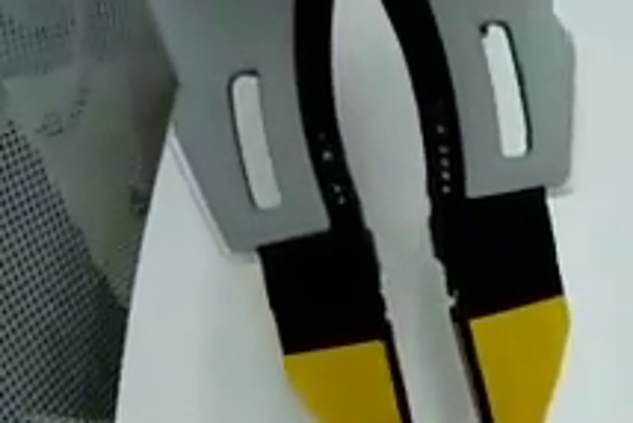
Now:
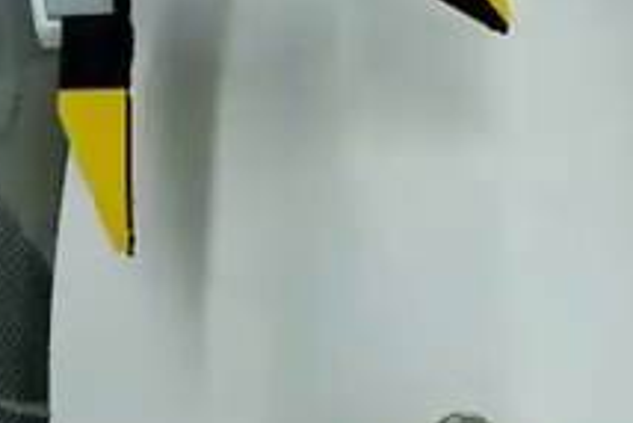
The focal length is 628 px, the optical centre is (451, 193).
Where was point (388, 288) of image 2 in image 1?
hidden
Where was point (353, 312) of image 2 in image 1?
hidden
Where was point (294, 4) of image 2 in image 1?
hidden
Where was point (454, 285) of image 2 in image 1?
[596, 385]
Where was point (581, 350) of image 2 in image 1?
out of view
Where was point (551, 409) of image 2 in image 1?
out of view
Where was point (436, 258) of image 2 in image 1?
[579, 354]
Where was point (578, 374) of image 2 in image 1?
out of view
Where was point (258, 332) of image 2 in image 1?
hidden
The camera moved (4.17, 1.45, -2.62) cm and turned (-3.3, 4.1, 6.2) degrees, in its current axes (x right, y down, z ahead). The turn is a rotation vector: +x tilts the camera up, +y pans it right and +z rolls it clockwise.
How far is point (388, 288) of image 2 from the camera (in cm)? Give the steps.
Match in image 1: hidden, so can't triangulate
Estimated depth ≈ 24.5 cm
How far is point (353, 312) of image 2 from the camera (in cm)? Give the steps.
Match in image 1: hidden, so can't triangulate
Estimated depth ≈ 24.1 cm
